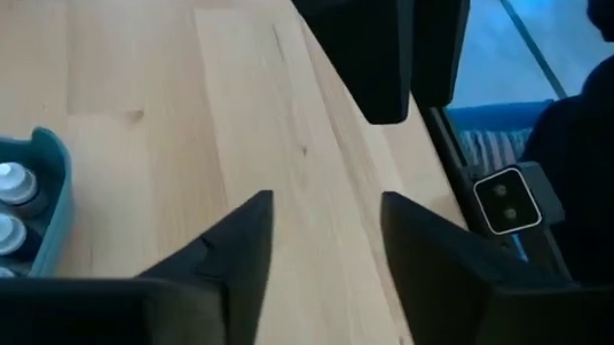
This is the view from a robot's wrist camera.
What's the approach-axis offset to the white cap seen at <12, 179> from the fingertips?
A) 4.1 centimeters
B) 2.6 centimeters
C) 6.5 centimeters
C)

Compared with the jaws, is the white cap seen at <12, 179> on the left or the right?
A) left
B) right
A)

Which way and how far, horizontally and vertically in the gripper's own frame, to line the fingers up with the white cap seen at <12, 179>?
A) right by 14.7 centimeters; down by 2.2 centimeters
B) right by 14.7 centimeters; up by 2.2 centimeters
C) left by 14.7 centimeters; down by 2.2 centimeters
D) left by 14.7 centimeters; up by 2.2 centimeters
C)

